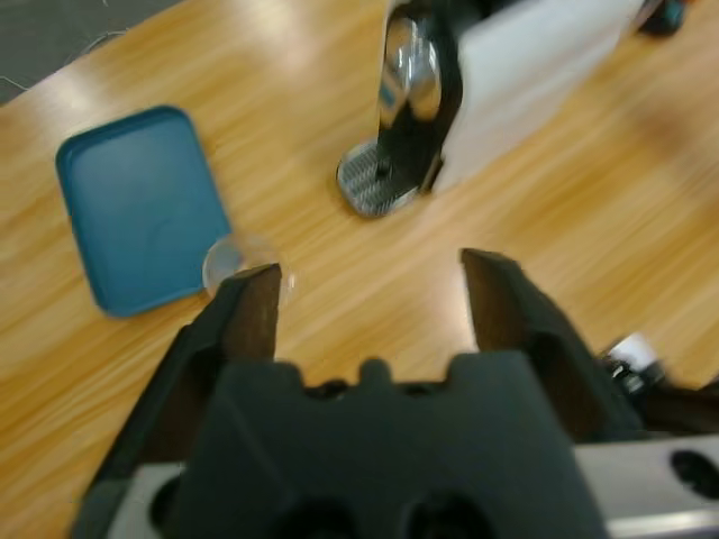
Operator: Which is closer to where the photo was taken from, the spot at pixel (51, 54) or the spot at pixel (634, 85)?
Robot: The spot at pixel (634, 85)
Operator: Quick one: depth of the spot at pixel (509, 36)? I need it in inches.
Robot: 8.4 in
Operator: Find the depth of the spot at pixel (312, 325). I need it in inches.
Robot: 15.3 in
